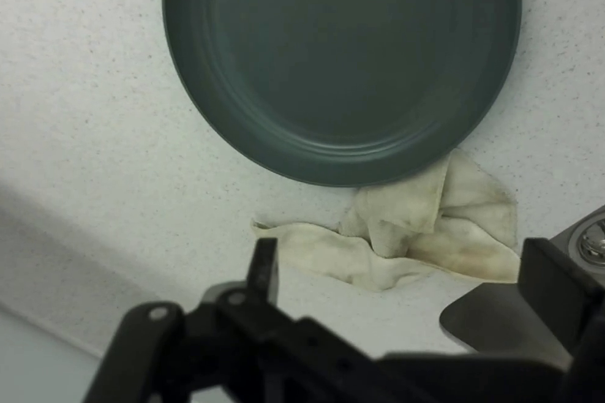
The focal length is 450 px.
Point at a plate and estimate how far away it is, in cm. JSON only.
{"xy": [345, 52], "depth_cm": 35.2}
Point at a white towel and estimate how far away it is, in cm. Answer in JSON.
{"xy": [400, 234], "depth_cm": 41.1}
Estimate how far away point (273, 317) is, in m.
0.105
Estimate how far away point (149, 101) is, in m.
0.419
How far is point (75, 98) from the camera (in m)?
0.433
